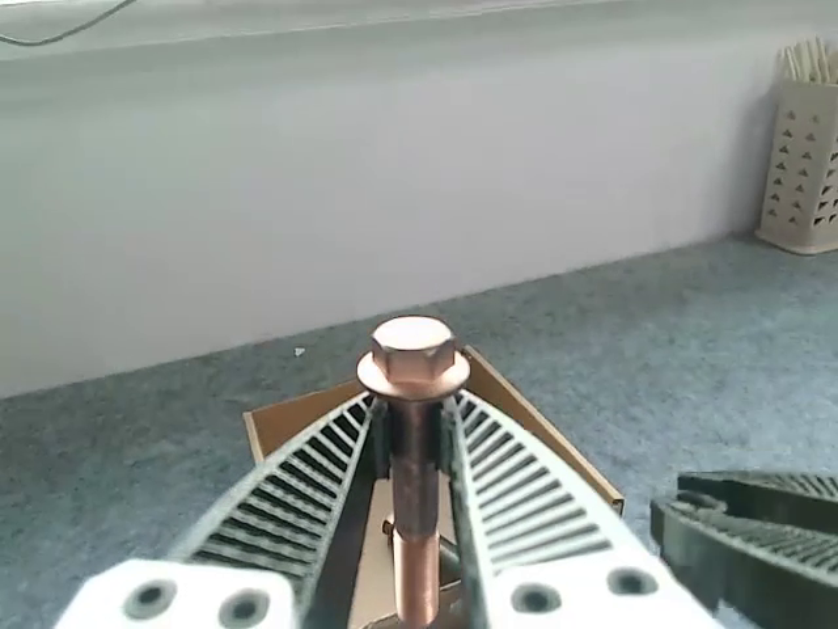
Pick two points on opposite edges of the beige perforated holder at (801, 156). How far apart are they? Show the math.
True size ≈ 16.7 cm
Edges: (797, 81), (797, 252)
Size in the image = 252 - 81 = 171 px
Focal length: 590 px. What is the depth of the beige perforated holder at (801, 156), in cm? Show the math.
Depth = focal length · true size / size in the image = 590 · 16.7 / 171 = 57.6 cm
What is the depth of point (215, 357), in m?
0.507
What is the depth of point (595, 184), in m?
0.567
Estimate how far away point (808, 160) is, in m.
0.576
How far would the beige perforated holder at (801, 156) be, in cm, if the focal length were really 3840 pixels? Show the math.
Depth = focal length · true size / size in the image = 3840 · 16.7 / 171 = 375.0 cm
